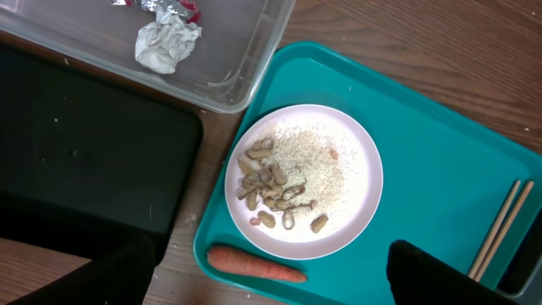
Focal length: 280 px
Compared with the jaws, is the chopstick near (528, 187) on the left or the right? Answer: right
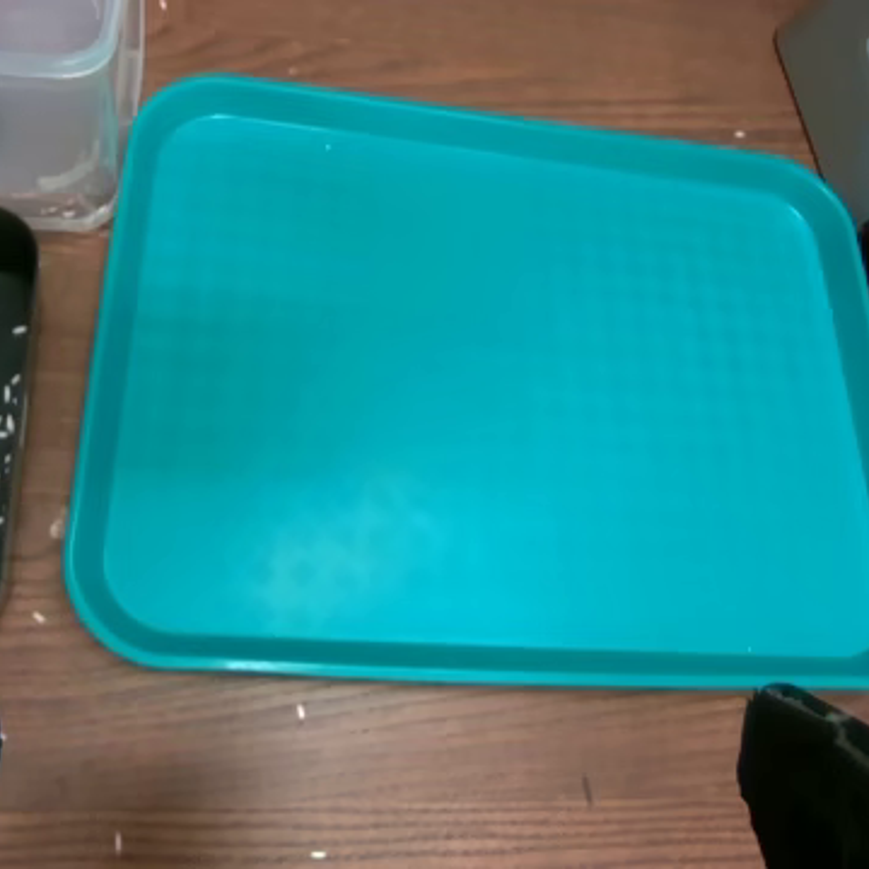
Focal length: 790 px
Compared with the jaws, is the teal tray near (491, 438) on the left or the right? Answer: right
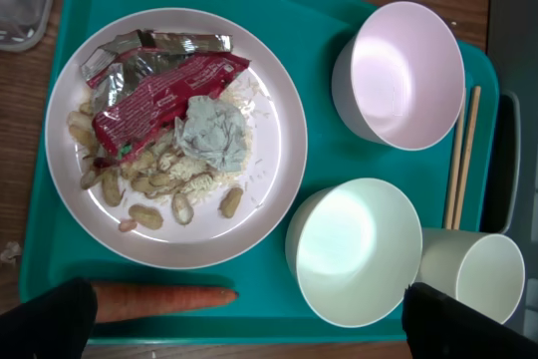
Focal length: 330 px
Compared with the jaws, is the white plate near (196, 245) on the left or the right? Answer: left
